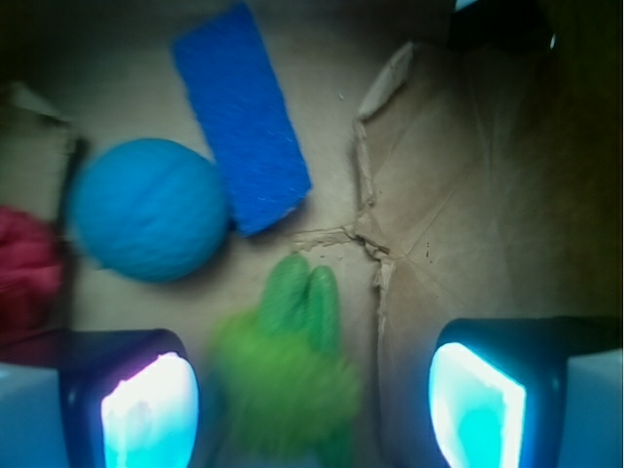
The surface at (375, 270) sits 11 cm from the camera.
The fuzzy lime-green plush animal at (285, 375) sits 8 cm from the camera.
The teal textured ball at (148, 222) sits 7 cm from the camera.
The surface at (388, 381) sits 10 cm from the camera.
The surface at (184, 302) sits 10 cm from the camera.
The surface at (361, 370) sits 11 cm from the camera.
